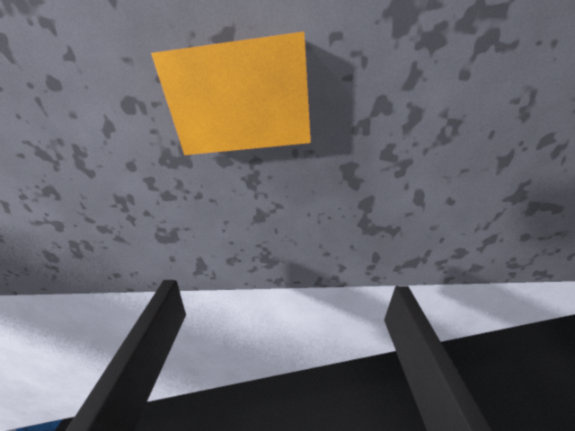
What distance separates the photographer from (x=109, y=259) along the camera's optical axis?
6.13 inches

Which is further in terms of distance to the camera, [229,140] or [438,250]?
[438,250]

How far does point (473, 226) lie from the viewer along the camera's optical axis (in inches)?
5.18

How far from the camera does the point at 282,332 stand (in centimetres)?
18.9

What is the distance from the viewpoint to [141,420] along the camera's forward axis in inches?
23.30

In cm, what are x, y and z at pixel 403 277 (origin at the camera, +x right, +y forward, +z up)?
(7.5, 15.3, -4.0)

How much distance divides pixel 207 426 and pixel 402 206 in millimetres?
639

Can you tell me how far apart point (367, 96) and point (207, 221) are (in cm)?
10.4

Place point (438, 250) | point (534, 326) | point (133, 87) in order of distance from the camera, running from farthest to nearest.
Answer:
1. point (534, 326)
2. point (438, 250)
3. point (133, 87)

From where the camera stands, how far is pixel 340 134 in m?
0.110

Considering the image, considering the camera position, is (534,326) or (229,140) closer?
(229,140)

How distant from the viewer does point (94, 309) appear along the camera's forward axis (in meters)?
0.184

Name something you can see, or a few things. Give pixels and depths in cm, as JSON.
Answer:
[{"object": "block", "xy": [237, 93], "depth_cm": 8.6}]

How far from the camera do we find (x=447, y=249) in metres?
0.140

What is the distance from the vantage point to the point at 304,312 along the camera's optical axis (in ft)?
0.577

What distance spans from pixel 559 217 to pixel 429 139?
89 mm

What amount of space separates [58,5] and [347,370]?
1.929ft

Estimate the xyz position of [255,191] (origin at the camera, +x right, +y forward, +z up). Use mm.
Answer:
(-17, 127, 13)
